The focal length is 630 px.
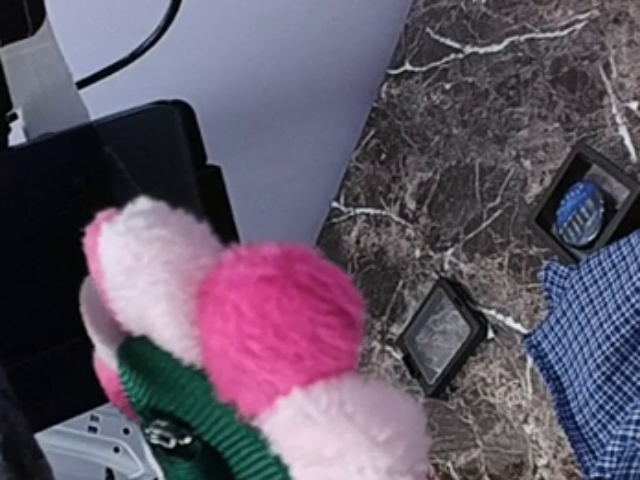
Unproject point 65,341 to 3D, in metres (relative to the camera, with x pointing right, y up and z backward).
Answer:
(-0.062, -0.025, -0.144)

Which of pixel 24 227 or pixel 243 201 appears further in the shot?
pixel 243 201

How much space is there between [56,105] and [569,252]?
1.097 feet

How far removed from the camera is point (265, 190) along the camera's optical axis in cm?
72.0

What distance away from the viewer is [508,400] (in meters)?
0.41

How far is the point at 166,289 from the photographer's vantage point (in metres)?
0.07

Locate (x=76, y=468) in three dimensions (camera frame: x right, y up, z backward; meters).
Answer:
(-0.314, -0.301, -0.746)

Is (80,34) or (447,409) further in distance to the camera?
(80,34)

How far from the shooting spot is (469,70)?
21.99 inches

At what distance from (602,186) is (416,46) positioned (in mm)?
328

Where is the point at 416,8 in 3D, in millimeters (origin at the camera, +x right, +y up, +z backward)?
(113, 257, -671)

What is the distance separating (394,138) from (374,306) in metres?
0.18

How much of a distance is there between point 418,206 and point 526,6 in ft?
0.68

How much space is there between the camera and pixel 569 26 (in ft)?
1.49

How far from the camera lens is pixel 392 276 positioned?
1.889 ft

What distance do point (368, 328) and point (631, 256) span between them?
301mm

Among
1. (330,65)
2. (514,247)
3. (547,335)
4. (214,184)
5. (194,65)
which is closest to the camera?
(214,184)

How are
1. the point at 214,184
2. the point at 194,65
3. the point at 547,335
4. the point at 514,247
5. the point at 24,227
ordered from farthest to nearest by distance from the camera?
the point at 194,65, the point at 514,247, the point at 547,335, the point at 214,184, the point at 24,227

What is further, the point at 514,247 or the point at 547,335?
the point at 514,247

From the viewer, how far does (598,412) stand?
12.65 inches

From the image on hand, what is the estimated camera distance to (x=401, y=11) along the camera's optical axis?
707 mm

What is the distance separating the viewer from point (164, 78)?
63.8 centimetres

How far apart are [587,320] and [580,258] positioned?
6.1cm
